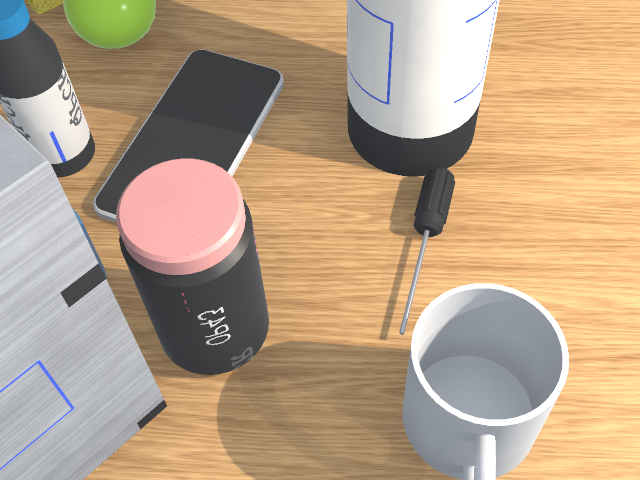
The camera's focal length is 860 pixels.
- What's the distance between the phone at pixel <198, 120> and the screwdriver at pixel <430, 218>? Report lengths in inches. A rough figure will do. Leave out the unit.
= 7
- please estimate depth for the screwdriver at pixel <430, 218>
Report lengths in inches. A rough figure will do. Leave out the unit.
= 21
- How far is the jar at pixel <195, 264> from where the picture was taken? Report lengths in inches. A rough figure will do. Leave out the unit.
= 16
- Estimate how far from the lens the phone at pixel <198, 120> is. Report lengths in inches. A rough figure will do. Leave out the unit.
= 23
